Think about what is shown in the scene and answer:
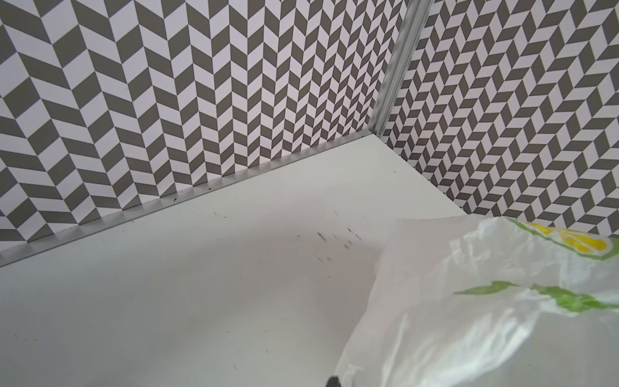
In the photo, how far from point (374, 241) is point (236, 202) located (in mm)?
235

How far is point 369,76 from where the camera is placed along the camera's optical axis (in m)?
0.61

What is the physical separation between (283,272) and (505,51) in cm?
51.6

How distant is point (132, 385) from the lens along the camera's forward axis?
282 mm

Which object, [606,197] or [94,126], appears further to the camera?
[606,197]

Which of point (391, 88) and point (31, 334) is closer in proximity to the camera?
point (31, 334)

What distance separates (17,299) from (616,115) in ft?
2.69

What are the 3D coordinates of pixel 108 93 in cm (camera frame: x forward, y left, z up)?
(33.7, 21.0, 9.6)

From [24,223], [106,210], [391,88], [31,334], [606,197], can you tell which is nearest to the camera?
[31,334]

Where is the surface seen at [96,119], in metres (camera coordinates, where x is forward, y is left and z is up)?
(0.342, 0.229, 0.072)

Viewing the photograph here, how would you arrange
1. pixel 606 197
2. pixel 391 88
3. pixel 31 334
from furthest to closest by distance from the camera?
pixel 391 88 → pixel 606 197 → pixel 31 334

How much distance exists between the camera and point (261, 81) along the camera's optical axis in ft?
1.47

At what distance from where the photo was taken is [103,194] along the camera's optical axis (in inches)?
15.39

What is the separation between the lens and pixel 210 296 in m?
0.36

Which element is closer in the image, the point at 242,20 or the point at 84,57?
the point at 84,57

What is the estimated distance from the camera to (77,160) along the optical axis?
352mm

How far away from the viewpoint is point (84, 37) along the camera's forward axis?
0.991ft

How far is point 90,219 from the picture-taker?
0.40m

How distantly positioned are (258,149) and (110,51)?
236 mm

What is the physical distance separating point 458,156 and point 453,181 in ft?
0.19

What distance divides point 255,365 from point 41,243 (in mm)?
293

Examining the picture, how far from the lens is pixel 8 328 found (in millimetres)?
303

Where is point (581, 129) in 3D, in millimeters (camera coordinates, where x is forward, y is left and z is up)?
(442, -454, 102)
